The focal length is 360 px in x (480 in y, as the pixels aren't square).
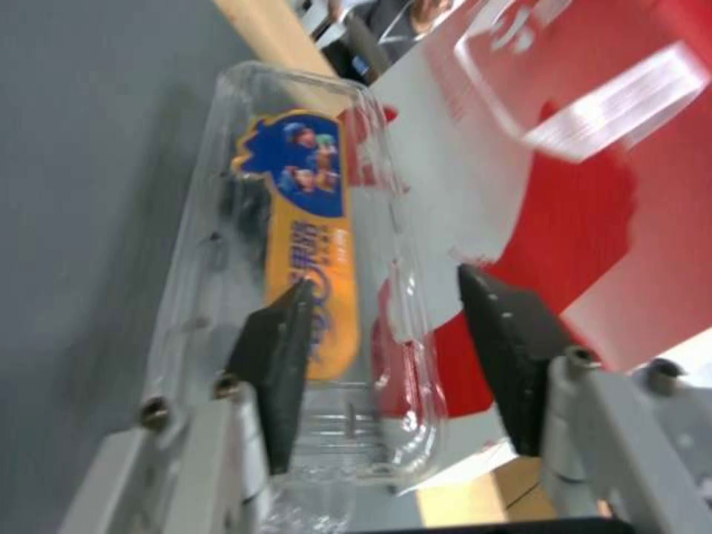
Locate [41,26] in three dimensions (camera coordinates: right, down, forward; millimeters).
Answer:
(-130, -76, 147)

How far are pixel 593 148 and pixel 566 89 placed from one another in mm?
81

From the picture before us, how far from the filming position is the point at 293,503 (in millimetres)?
161

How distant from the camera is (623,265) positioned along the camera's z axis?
8.31 inches

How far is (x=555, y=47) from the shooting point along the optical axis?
250 millimetres

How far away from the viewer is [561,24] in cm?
24.9

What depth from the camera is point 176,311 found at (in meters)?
0.150

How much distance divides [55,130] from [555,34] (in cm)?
29.3

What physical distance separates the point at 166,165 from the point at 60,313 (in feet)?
0.266

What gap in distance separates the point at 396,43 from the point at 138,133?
79.68 inches

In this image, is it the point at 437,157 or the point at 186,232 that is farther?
the point at 437,157

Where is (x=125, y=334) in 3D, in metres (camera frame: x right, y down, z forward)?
(-0.082, 0.017, 0.127)

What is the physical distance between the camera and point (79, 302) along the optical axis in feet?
0.386

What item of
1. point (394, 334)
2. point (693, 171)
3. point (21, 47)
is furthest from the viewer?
point (394, 334)

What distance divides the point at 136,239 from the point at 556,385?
0.152 m

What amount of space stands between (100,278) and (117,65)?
0.094 metres

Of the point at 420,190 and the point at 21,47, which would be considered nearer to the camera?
the point at 21,47

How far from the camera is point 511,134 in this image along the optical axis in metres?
0.264

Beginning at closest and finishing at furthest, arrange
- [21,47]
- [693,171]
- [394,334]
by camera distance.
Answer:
[21,47]
[693,171]
[394,334]

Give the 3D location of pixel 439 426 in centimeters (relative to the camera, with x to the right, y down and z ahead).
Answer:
(6.0, 8.3, 25.6)

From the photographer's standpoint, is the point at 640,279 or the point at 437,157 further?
the point at 437,157

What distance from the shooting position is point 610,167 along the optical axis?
219 millimetres

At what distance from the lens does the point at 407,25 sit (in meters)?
1.930
